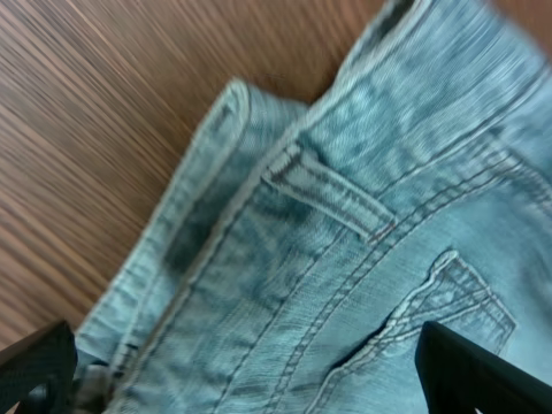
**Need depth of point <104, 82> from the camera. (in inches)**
Approximately 4.4 in.

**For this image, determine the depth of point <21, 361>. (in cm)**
Somewhere near 6.9 cm.

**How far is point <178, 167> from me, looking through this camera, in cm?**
Looks like 13.2 cm.

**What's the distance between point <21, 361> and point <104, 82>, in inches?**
approx 3.2 in

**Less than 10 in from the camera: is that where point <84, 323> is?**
Yes.

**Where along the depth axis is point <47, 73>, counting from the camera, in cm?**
Maybe 10.6 cm.

